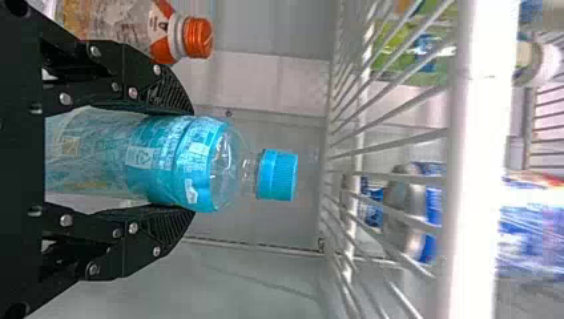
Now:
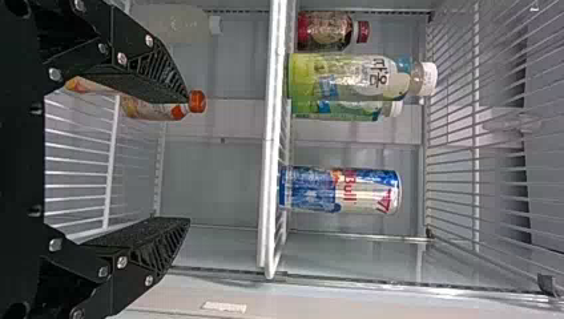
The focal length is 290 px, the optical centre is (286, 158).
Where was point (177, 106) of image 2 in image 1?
[162, 40]
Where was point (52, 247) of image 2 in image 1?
on the gripper
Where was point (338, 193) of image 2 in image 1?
out of view
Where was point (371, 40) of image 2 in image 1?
out of view
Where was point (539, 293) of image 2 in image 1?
out of view
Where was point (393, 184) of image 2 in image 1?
out of view
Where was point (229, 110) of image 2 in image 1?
[241, 69]
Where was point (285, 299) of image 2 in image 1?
out of view
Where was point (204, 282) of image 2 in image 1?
out of view
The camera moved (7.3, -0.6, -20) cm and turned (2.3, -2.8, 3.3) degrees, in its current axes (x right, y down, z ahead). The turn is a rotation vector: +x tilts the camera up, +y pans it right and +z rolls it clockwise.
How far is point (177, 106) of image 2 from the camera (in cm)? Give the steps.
Same point in image 1: (162, 40)
Lens distortion: small
With the camera's turn undone = (162, 40) rotated by (-2.3, 2.8, -3.3) degrees = (174, 62)
Parallax in y = 62 − 106 = -44 px
Pixels from centre = 62 − 158 = -96 px
Depth = (focal length × move down − pixels from centre × move ahead) / parallax = (290 × (-0.6) − (-96) × (-20)) / (-44) = (-174 − 1920) / (-44) = -2094 / (-44) = 47.6 cm
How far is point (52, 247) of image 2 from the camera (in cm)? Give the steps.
Same point in image 1: it moves with the camera, so can't triangulate
Estimated depth ≈ 8.7 cm
